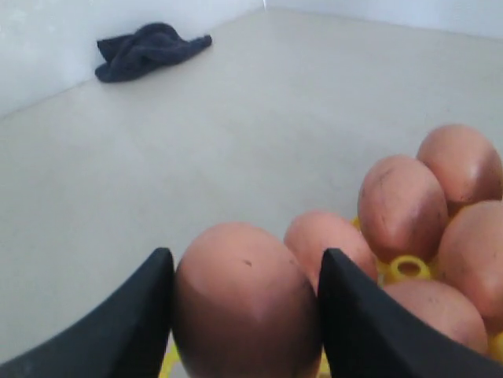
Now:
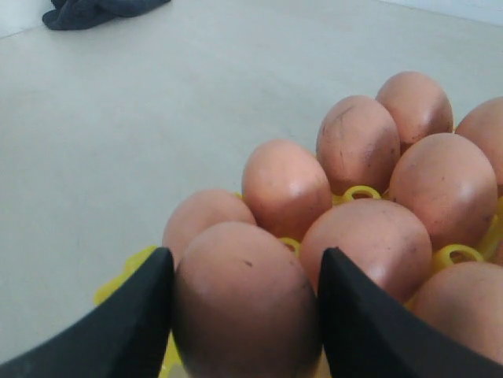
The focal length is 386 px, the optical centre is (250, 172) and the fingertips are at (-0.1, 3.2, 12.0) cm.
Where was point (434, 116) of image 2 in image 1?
[482, 172]
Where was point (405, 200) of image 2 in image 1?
[455, 278]
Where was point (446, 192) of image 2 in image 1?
[498, 271]
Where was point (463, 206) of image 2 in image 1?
out of view
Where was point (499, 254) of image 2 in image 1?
out of view
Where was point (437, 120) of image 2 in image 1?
[486, 176]
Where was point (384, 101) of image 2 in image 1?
[426, 158]
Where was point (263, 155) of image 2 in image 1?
[302, 227]
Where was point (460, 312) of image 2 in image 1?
out of view
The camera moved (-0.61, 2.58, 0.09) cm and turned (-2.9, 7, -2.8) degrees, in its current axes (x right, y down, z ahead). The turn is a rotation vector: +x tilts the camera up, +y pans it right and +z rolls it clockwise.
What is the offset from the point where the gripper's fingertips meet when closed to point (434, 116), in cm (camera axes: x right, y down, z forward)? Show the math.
Match in image 1: (482, 172)
Lens distortion: small
Corrected for the turn = (482, 172) rotated by (2.9, -7, 2.8) degrees = (422, 163)
Disparity in y = 163 − 116 = 47 px
Pixels from centre = 163 − 172 = -9 px
Depth = (focal length × move down − pixels from centre × move ahead) ÷ disparity = (386 × 2.58 − (-9) × 0.09) ÷ 47 = (995.88 − (-0.81)) ÷ 47 = 996.69 ÷ 47 = 21.2 cm
Right of the camera = (x − centre x) × depth ÷ focal length = (434 − 250) × 21.2 ÷ 386 = 10.1 cm
Down from the camera = (y − centre y) × depth ÷ focal length = (116 − 172) × 21.2 ÷ 386 = -3.1 cm
From the fingertips = (right, down, depth) − fingertips = (10.1, -3.1, 21.2) − (-0.1, 3.2, 12.0) = (10.2, -6.3, 9.2) cm
Is that point where the fingertips would close? no
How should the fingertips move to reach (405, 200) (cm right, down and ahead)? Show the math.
Match in image 1: (455, 278)
Lens distortion: small
Corrected for the turn = (455, 278) rotated by (2.9, -7, 2.8) degrees = (391, 260)
Disparity in y = 260 − 200 = 60 px
Pixels from centre = 260 − 172 = 88 px
Depth = (focal length × move down − pixels from centre × move ahead) ÷ disparity = (386 × 2.58 − 88 × 0.09) ÷ 60 = (995.88 − 7.92) ÷ 60 = 987.96 ÷ 60 = 16.5 cm
Right of the camera = (x − centre x) × depth ÷ focal length = (405 − 250) × 16.5 ÷ 386 = 6.6 cm
Down from the camera = (y − centre y) × depth ÷ focal length = (200 − 172) × 16.5 ÷ 386 = 1.2 cm
From the fingertips = (right, down, depth) − fingertips = (6.6, 1.2, 16.5) − (-0.1, 3.2, 12.0) = (6.7, -2.0, 4.5) cm
Is that point where the fingertips would close? no
